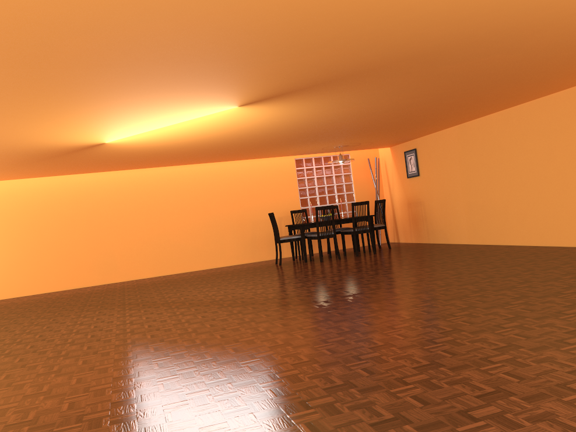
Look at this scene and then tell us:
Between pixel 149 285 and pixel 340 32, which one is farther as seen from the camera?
pixel 149 285

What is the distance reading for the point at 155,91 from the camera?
3.67 meters

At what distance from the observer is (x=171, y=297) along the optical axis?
18.4ft

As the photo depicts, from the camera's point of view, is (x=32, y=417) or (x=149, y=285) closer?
(x=32, y=417)

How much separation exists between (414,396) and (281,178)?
728 centimetres

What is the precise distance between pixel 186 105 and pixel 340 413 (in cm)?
302

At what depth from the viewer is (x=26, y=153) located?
543 cm

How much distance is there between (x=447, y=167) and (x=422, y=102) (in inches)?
103

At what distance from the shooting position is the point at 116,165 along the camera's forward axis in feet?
23.7

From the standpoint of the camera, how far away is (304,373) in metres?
2.36

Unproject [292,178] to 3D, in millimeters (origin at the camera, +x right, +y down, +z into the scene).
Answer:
(77, -659, 9124)

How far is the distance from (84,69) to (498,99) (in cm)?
444

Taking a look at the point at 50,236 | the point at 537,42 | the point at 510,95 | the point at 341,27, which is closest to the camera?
the point at 341,27

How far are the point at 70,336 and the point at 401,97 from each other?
11.8 ft

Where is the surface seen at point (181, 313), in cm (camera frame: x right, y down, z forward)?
(-92, 84, 445)

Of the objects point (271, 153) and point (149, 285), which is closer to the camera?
point (149, 285)

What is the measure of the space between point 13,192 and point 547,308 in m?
7.43

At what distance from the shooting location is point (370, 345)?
271 centimetres

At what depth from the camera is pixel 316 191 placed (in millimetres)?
9264

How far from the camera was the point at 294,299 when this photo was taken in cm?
447

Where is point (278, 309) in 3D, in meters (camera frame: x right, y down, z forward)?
(-0.08, 0.74, 4.09)

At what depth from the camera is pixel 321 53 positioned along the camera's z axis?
3.26 meters

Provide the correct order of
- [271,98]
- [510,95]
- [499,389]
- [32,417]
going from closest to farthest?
[499,389] → [32,417] → [271,98] → [510,95]
